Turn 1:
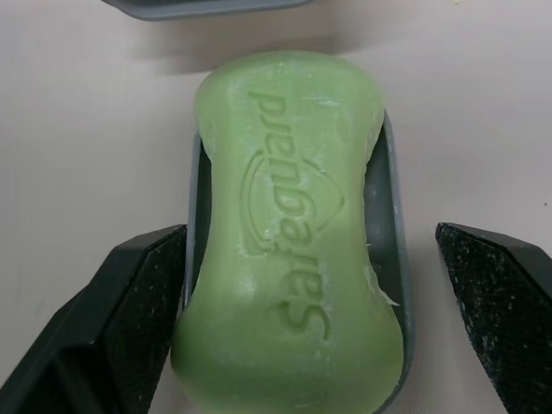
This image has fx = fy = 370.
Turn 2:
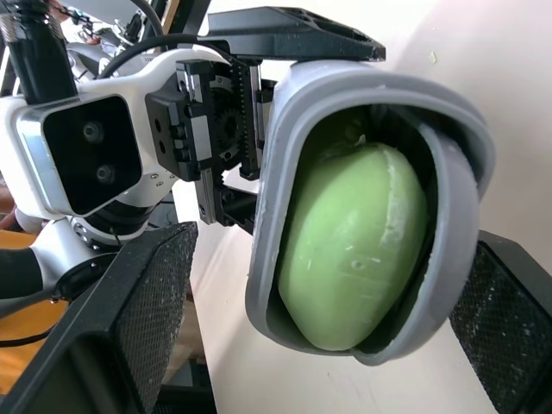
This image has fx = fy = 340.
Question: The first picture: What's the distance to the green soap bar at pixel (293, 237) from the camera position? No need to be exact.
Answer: Around 73 millimeters

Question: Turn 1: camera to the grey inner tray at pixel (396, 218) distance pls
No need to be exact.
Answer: Around 95 millimeters

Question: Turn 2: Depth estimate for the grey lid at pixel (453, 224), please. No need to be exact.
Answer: Around 55 millimeters

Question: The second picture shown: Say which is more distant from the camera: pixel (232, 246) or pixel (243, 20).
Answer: Pixel (232, 246)

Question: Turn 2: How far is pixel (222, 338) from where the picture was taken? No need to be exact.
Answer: Around 286 millimeters

